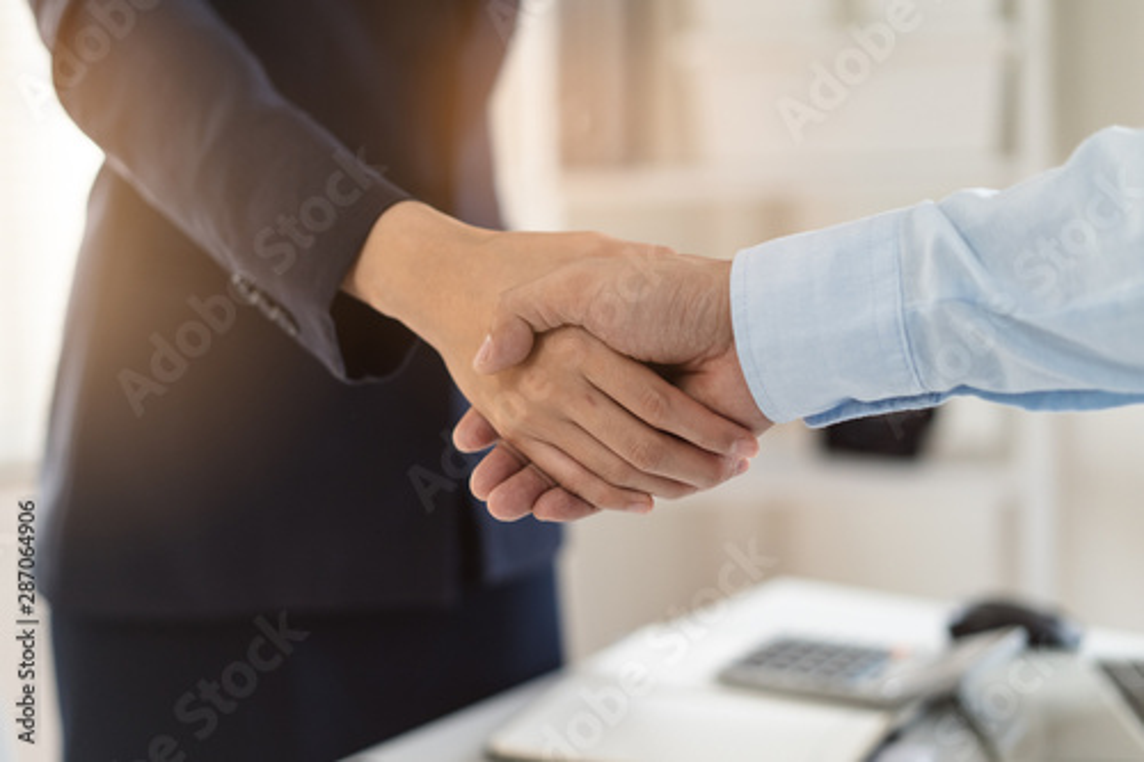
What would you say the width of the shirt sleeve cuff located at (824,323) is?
From the image, the width of the shirt sleeve cuff located at (824,323) is estimated at 10.5 cm.
